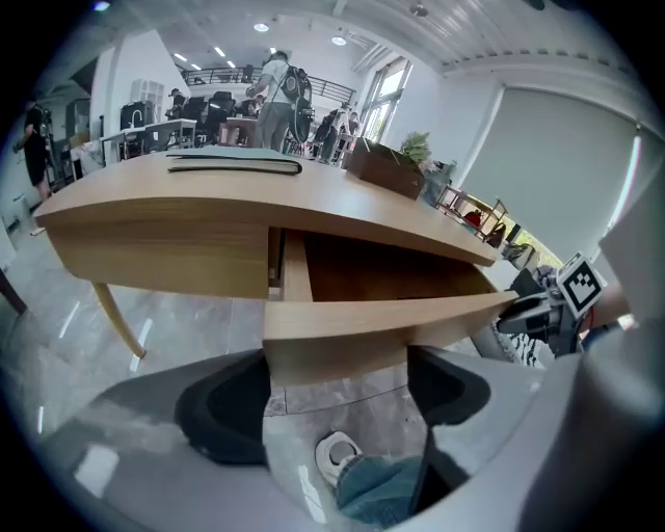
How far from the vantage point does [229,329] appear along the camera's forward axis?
0.41 metres

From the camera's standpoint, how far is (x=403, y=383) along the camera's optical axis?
0.43 meters

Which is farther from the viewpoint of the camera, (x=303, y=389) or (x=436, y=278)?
(x=303, y=389)

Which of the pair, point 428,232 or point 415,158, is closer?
point 428,232

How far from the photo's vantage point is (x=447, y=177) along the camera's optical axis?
57.63 inches

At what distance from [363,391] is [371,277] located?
383 millimetres

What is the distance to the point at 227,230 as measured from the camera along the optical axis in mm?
110

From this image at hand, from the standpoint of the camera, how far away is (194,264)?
0.12 m

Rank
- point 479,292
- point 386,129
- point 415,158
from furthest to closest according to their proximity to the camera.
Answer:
point 386,129 > point 415,158 > point 479,292

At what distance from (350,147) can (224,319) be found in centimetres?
412.5

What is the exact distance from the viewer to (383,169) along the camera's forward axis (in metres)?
0.35

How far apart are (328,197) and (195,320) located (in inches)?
21.77

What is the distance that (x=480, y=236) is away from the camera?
4.322 feet

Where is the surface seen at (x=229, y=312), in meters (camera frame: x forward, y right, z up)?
(0.448, -0.350, -0.140)

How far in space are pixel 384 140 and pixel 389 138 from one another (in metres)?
0.16

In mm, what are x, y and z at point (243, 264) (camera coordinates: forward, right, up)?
(140, -90, 5)

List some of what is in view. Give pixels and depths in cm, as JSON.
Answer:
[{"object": "wooden box", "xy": [387, 167], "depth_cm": 34.8}]

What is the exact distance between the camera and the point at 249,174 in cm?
13.0
